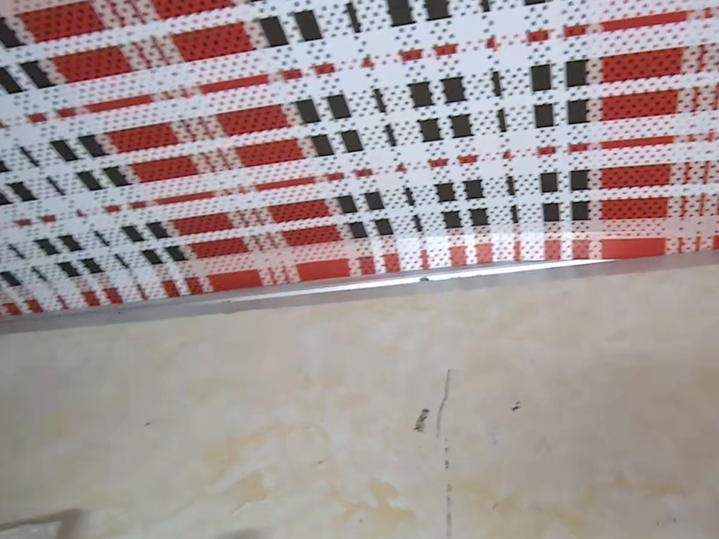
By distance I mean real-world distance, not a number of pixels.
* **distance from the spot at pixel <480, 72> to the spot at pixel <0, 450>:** 56 centimeters
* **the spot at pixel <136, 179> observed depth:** 61 centimeters
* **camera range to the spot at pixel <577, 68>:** 41 centimeters
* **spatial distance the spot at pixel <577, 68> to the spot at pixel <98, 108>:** 45 centimeters
